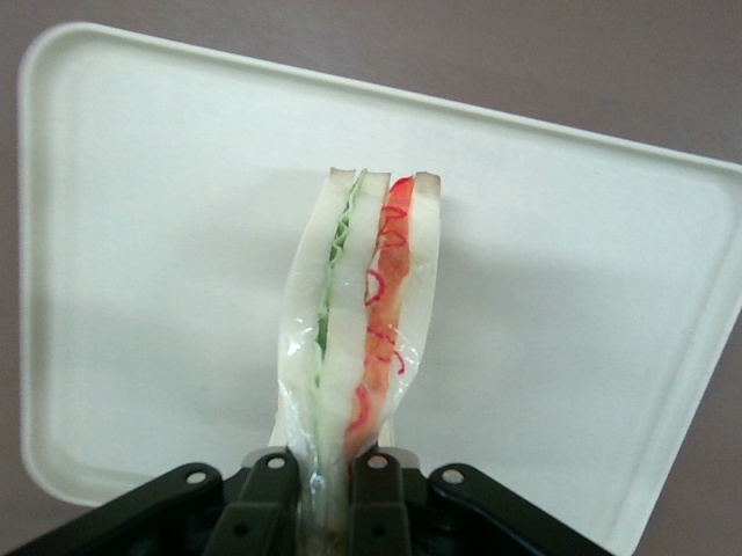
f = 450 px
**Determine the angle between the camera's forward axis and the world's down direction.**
~14°

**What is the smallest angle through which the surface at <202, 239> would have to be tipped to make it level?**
~0°

